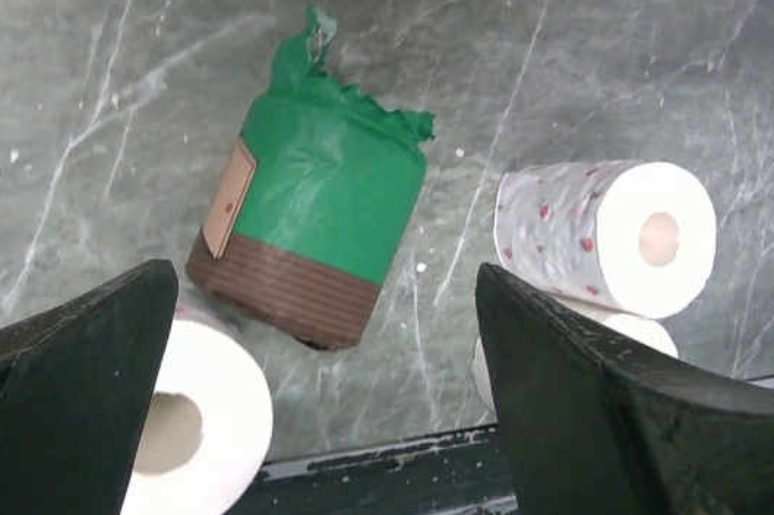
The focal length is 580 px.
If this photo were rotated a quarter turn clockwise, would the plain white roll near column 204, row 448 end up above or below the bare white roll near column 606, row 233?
above
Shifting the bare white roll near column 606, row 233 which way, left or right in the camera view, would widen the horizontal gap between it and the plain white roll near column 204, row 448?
right
